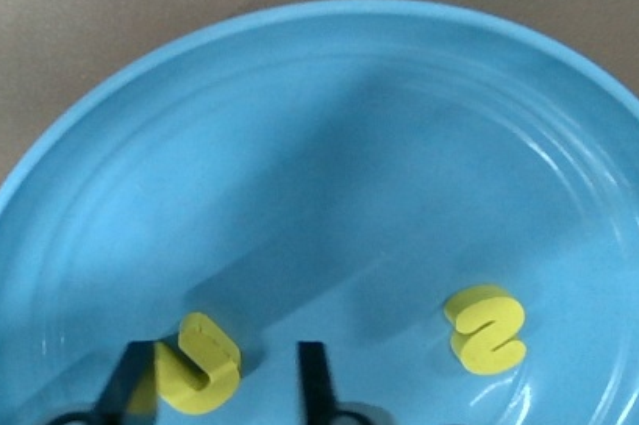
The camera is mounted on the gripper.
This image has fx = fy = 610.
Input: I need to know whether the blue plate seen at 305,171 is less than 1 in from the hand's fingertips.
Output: no
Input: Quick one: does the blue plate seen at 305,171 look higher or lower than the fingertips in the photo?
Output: higher
